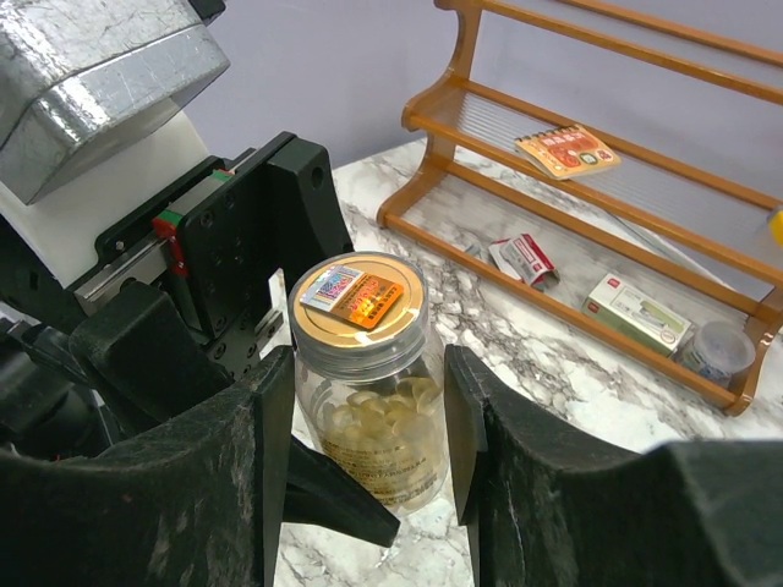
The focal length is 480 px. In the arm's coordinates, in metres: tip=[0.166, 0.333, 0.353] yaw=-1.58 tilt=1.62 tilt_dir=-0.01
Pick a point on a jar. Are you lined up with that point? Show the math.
Jar: at (368, 384)
Spot straight below the gripper: (371, 354)
Offset right in the image ≈ -0.001 m
Offset up in the image ≈ -0.016 m
Image right, in the arm's axes = (cos(yaw), sin(yaw)) = (cos(-1.58), sin(-1.58)) = (-0.009, -1.000)
Image up, in the arm's axes = (-sin(yaw), cos(yaw)) = (1.000, -0.009)
Move = offset right · image right + offset up · image up = -0.001 · (-0.009, -1.000) + (-0.016) · (1.000, -0.009) = (-0.016, 0.001) m
New position = tip + move = (0.166, 0.333) + (-0.016, 0.001) = (0.150, 0.334) m
Length of the move = √((-0.016)² + 0.001²) = 0.016 m
Lined up (within 0.02 m)? 0.016 < 0.02, so yes
